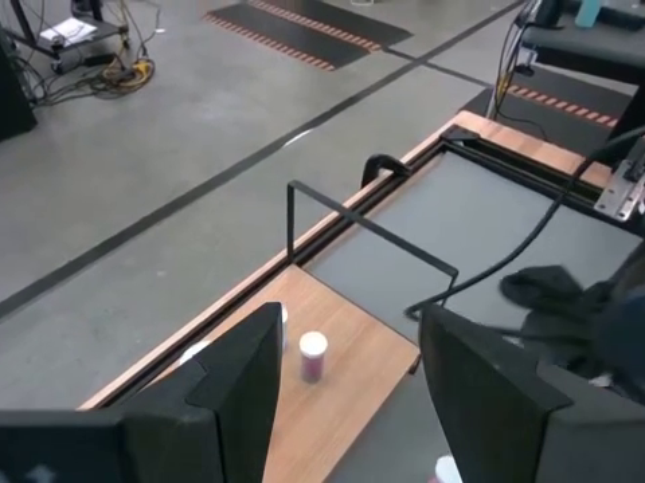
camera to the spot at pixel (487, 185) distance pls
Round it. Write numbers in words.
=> Seventy-eight centimetres
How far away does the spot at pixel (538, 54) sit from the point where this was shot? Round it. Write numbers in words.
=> Ninety-three centimetres
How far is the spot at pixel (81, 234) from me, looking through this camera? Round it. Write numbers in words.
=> One hundred seventy-nine centimetres
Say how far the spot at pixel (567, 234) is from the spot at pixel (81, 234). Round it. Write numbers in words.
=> One hundred seventy-eight centimetres
